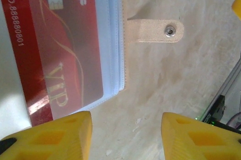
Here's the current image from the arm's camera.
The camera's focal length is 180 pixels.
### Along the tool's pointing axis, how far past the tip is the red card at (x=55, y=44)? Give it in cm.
2.9 cm

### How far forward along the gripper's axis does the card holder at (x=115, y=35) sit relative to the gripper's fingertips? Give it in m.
0.063 m

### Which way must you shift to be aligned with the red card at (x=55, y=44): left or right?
Left

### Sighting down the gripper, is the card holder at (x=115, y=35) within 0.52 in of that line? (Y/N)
N

